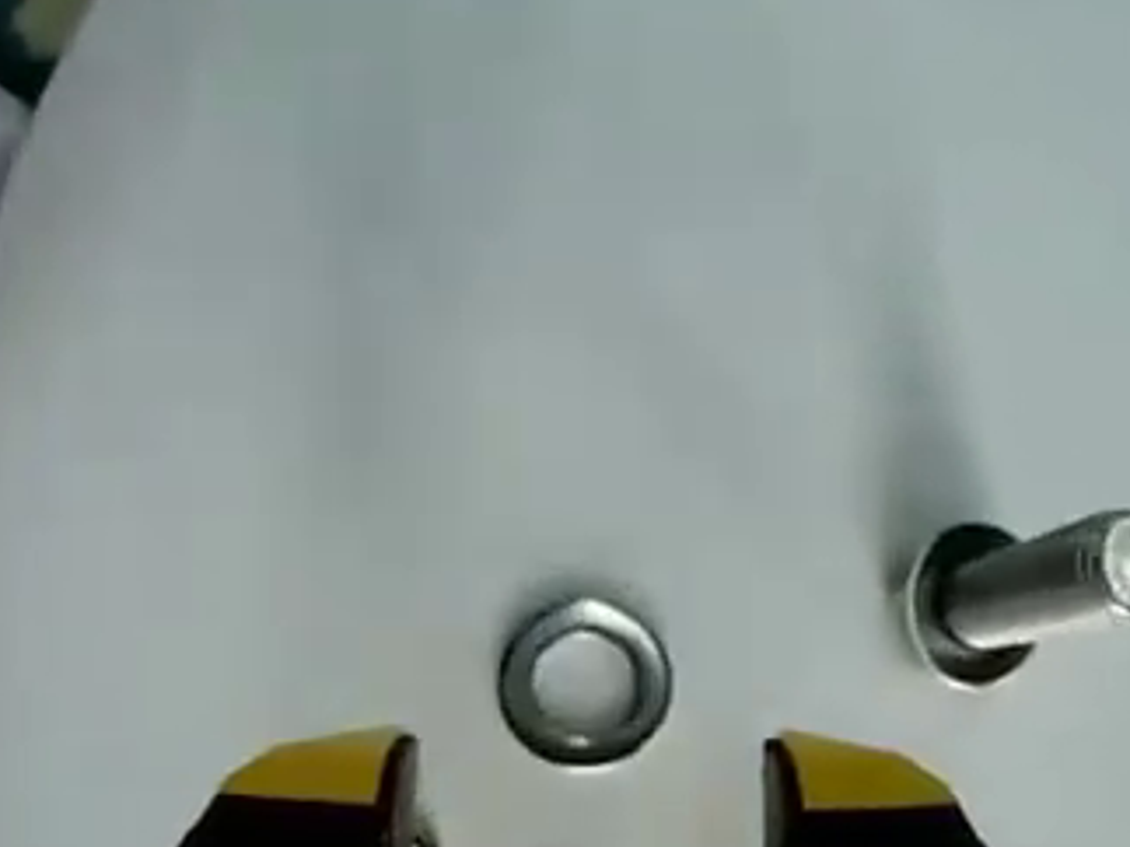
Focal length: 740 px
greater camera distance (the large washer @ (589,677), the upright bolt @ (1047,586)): large washer
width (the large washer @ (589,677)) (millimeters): 36
